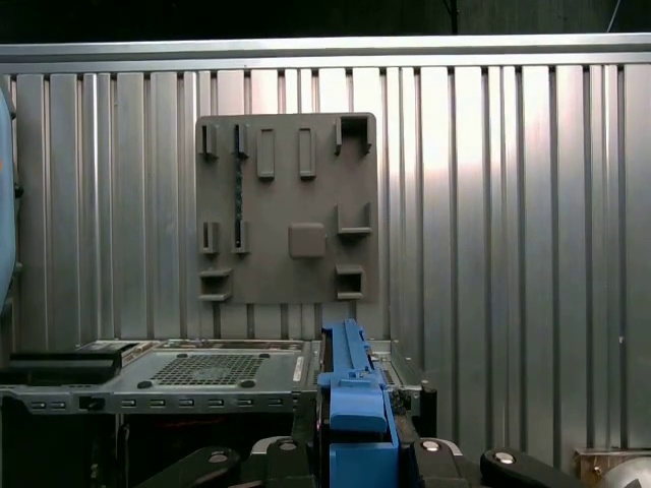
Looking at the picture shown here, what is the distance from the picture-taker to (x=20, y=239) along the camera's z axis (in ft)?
1.540

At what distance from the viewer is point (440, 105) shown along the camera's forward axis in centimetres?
46.8

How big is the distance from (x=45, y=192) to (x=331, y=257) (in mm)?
346

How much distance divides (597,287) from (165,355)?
0.487 meters

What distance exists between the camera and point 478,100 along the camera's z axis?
467 millimetres

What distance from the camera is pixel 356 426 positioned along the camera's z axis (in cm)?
11.9

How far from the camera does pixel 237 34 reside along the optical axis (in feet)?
4.171

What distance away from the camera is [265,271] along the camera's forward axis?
1.510 ft

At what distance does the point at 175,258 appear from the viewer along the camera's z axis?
0.469m

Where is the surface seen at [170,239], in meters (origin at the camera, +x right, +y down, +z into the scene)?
(-0.181, -0.011, 0.469)

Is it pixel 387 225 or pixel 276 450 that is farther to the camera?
pixel 387 225

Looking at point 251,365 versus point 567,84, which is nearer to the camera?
point 251,365

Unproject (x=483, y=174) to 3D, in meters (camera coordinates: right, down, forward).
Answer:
(0.184, -0.087, 0.467)

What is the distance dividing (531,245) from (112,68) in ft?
1.747

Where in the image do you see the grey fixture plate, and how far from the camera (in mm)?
(290, 207), 458 mm

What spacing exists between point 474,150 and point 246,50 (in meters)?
0.290

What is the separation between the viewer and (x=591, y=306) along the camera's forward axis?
467mm
